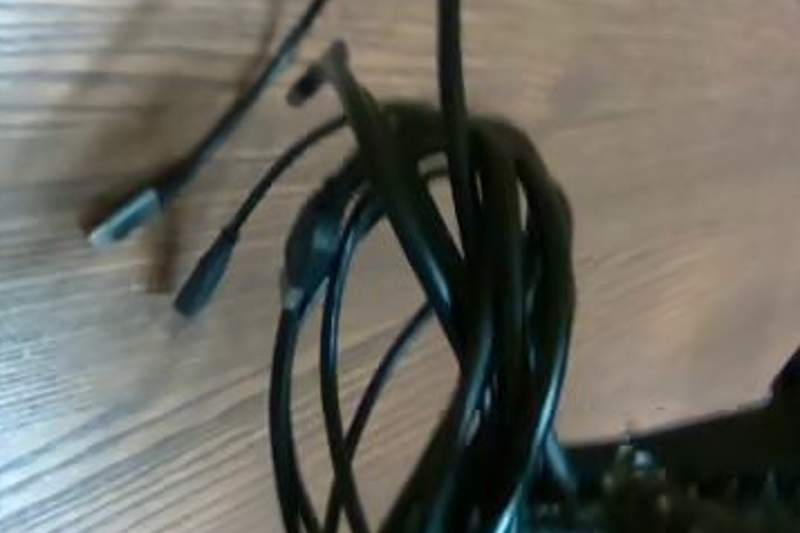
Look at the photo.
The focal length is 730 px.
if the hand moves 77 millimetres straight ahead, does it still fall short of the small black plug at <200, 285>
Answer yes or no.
Yes.

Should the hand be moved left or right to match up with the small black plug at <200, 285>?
left

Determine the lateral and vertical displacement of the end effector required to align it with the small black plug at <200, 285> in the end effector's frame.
Left: 42 millimetres / down: 68 millimetres.

